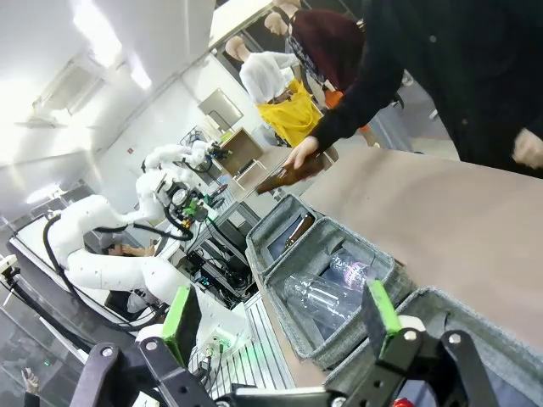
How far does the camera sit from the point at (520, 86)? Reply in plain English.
0.39 m, roughly.
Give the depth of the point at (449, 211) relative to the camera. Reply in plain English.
0.56 m.
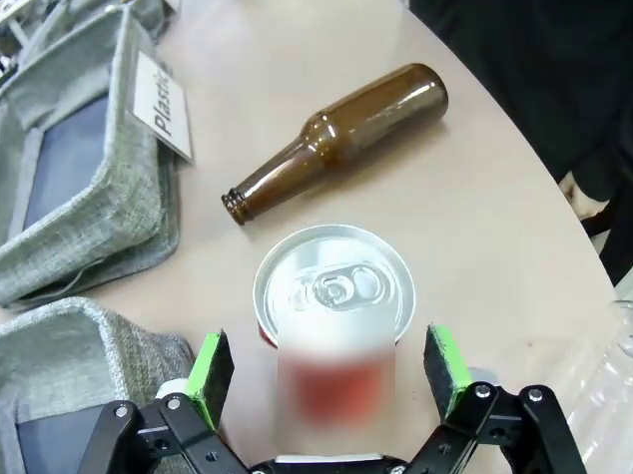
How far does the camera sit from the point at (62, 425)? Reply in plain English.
0.20 m, roughly.
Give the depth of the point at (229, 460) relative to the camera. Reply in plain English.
0.07 m.
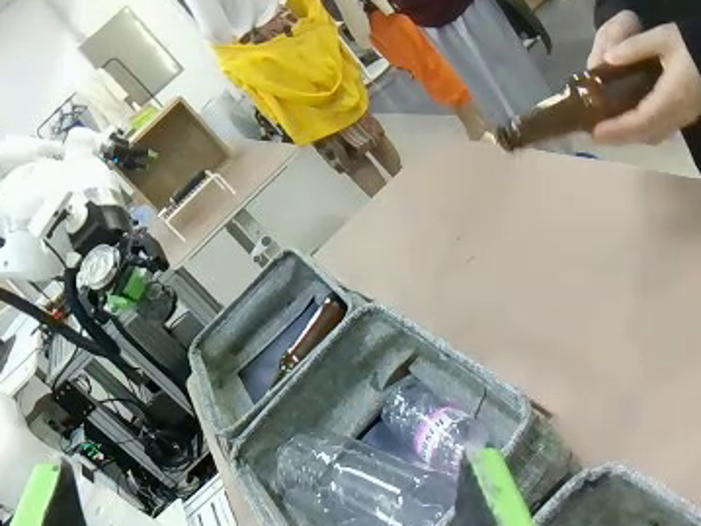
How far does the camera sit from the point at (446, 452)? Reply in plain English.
0.61 m, roughly.
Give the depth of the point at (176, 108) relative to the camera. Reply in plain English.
2.48 m.
